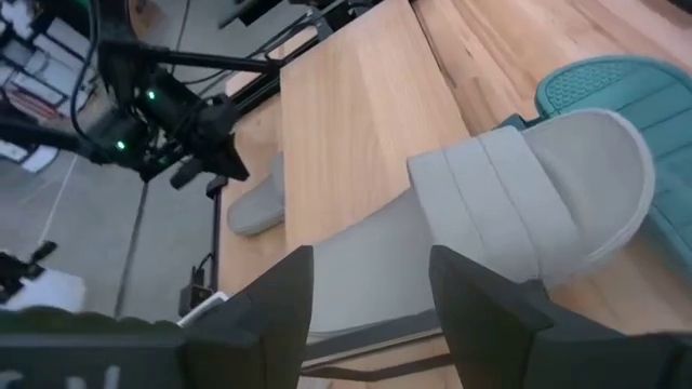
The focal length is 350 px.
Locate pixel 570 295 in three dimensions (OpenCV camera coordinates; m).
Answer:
(0.214, 0.093, 0.327)

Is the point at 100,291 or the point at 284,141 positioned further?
the point at 100,291

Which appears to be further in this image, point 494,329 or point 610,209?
point 610,209

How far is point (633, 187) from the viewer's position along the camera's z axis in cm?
19.1

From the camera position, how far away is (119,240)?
2.615 meters

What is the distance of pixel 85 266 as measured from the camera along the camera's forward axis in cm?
273.5

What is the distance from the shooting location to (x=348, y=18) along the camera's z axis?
684mm

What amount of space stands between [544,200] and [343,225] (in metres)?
0.173

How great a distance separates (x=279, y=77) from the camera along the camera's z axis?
2.528 feet

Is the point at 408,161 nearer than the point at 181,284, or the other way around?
the point at 408,161

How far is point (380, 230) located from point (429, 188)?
65mm

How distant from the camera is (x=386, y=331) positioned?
0.220 meters

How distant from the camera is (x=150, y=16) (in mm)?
5210

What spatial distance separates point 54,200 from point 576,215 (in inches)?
194.98

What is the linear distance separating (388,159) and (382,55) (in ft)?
0.482

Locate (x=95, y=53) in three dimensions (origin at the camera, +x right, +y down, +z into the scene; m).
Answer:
(-0.329, -0.191, 0.461)

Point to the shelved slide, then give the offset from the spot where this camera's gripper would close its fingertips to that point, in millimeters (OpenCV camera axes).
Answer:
(519, 205), offset (84, -14, 77)

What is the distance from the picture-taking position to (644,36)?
0.401 meters
